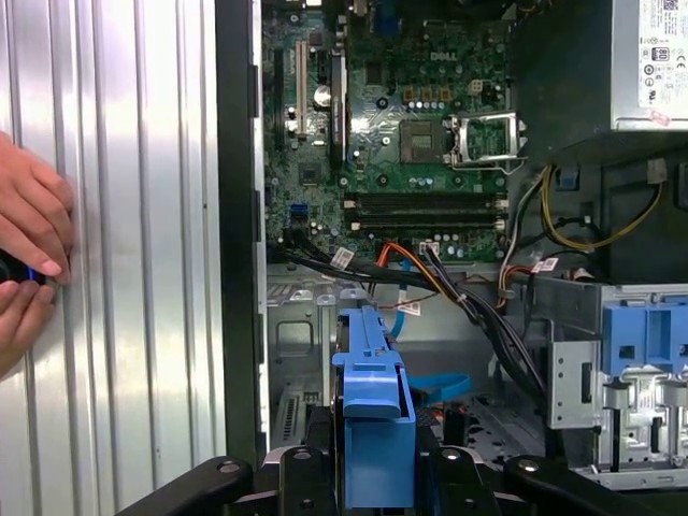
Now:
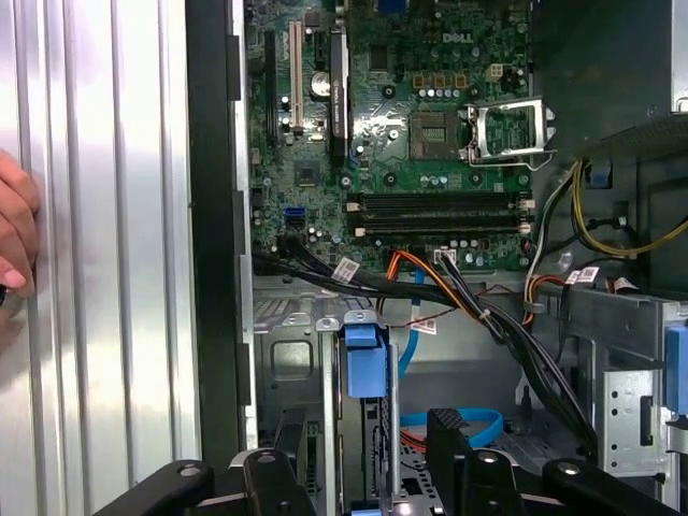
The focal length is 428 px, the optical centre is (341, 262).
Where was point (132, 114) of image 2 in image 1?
[155, 121]
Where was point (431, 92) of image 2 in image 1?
[419, 104]
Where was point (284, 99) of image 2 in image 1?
[290, 109]
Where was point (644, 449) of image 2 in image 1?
[584, 406]
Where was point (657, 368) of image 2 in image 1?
[596, 339]
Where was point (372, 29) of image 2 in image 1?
[368, 48]
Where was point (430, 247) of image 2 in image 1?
[417, 240]
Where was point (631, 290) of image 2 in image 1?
[588, 279]
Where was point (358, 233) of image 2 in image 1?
[354, 227]
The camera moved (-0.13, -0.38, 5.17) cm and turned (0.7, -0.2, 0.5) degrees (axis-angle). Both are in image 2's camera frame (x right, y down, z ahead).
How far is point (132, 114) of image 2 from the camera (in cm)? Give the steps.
Match in image 1: (155, 121)
Lens distortion: small
Corrected for the turn = (155, 121) rotated by (-0.7, 0.2, -0.5) degrees = (156, 129)
Disparity in x = 156 - 132 = 24 px
Pixels from centre = 156 - 341 = -185 px
Depth = (focal length × move right - pixels from centre × move ahead) / disparity = (428 × (-0.13) - (-185) × 5.17) / 24 = (-55.64 - (-956.45)) / 24 = 900.81 / 24 = 37.5 cm
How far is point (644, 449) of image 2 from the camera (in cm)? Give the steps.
Match in image 1: (584, 406)
Lens distortion: small
Corrected for the turn = (584, 406) rotated by (-0.7, 0.2, -0.5) degrees = (588, 410)
Disparity in x = 588 - 644 = -56 px
Pixels from centre = 588 - 341 = 247 px
Depth = (focal length × move right - pixels from centre × move ahead) / disparity = (428 × (-0.13) - 247 × 5.17) / (-56) = (-55.64 - 1276.99) / (-56) = -1332.63 / (-56) = 23.8 cm
